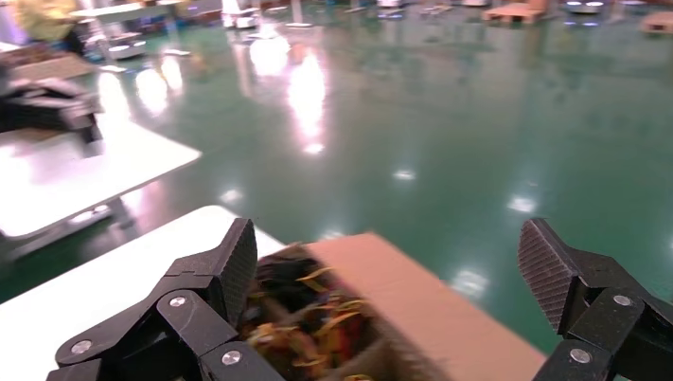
Point (506, 226) has a depth from the camera of 202.5 cm.
The z-distance from the camera to the box at (428, 309) is 48.5 cm.
Going straight from point (469, 310) to the box at (428, 309) covers 5.6 cm.
Judging by eye, point (469, 310) is 49.6 cm from the camera.
Point (294, 356) sits 42.6 cm from the camera.
Measured point to point, point (241, 331) and point (115, 160) are 110.9 cm apart.
